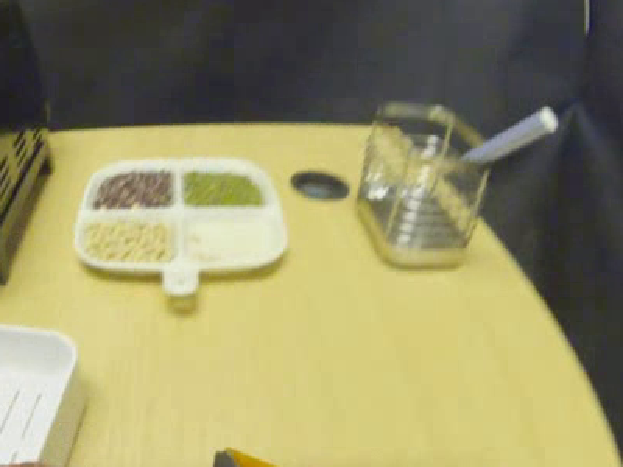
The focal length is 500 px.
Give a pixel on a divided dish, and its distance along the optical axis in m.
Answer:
(181, 221), 0.377 m

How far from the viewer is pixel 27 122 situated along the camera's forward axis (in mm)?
384

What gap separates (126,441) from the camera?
0.23 meters

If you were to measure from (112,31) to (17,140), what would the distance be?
275 mm

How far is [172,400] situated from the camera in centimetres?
25.7

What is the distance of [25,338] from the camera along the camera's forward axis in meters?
0.22

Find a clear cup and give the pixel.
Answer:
(419,190)

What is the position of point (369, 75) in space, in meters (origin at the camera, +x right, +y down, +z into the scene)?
(0.101, -0.250, 0.683)

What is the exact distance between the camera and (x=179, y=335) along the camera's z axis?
301mm

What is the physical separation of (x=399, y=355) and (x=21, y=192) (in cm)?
33.0

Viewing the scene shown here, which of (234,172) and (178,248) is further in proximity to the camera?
(234,172)

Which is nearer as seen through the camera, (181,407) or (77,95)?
(181,407)

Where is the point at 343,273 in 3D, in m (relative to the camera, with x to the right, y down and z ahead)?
(0.025, 0.033, 0.380)

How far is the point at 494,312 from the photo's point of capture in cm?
37.4

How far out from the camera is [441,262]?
0.40m

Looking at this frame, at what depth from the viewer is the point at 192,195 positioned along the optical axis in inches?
16.19

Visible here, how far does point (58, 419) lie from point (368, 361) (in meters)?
0.19

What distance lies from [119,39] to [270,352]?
48.3 centimetres

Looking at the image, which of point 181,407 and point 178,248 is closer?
point 181,407
